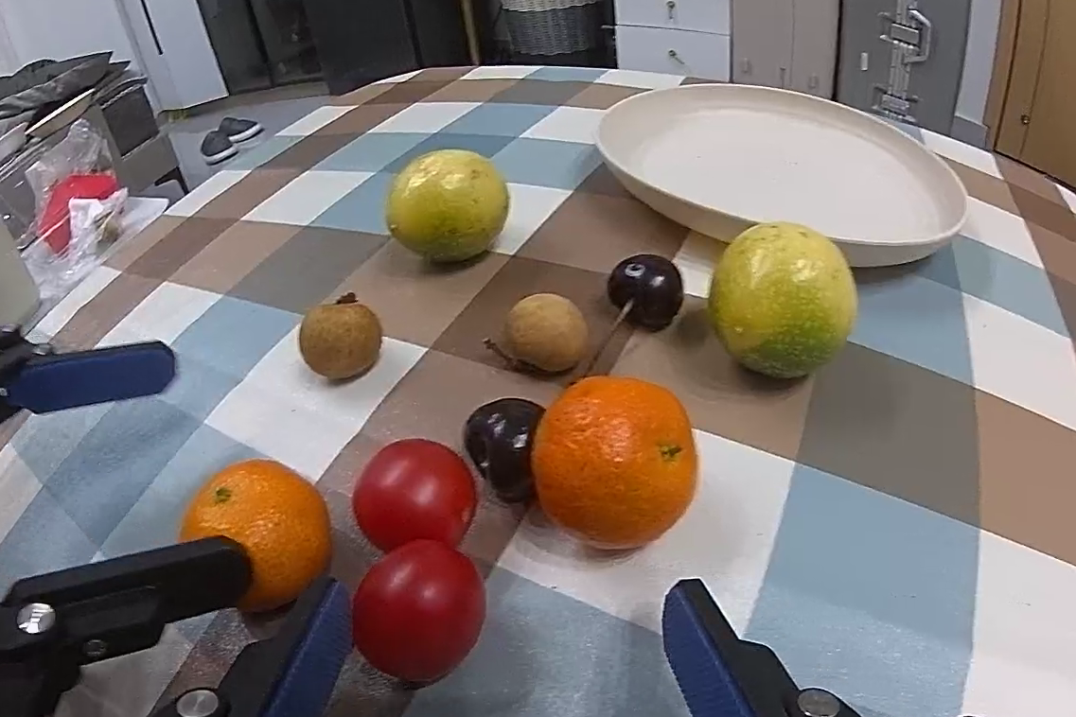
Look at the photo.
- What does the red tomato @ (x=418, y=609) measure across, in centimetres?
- 2.8 centimetres
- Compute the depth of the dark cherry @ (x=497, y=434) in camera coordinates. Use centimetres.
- 15.0 centimetres
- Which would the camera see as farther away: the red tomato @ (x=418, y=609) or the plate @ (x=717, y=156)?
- The plate
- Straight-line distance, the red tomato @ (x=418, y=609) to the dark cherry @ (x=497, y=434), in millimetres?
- 53 millimetres
